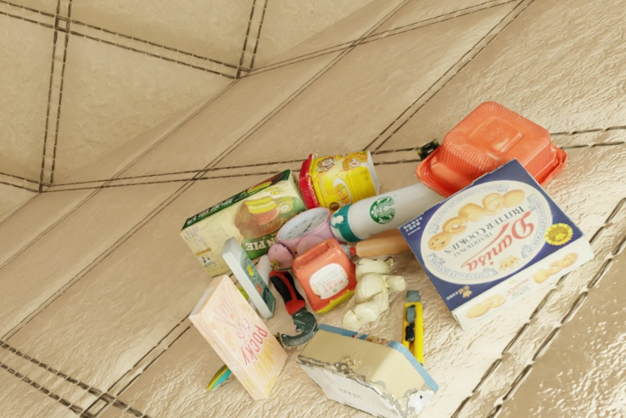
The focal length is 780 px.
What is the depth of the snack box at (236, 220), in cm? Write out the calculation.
Edges: (192, 253), (302, 197)
Physical size ~ 23.1 cm
Apparent size = sqrt((302 - 192)**2 + (253 - 197)**2) = 123 px
Distance from the camera = focal length * physical size / apparent size = 780 * 23.1 / 123 = 146.5 cm
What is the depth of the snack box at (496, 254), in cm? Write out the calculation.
Edges: (431, 282), (557, 205)
Physical size ~ 18.5 cm
Apparent size = sqrt((557 - 431)**2 + (282 - 205)**2) = 148 px
Distance from the camera = focal length * physical size / apparent size = 780 * 18.5 / 148 = 97.5 cm
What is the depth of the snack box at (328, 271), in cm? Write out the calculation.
Edges: (311, 248), (342, 302)
Physical size ~ 9.2 cm
Apparent size = sqrt((342 - 311)**2 + (302 - 248)**2) = 62 px
Distance from the camera = focal length * physical size / apparent size = 780 * 9.2 / 62 = 115.7 cm
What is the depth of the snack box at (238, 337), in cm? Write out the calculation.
Edges: (204, 293), (275, 384)
Physical size ~ 15.5 cm
Apparent size = sqrt((275 - 204)**2 + (384 - 293)**2) = 115 px
Distance from the camera = focal length * physical size / apparent size = 780 * 15.5 / 115 = 105.1 cm
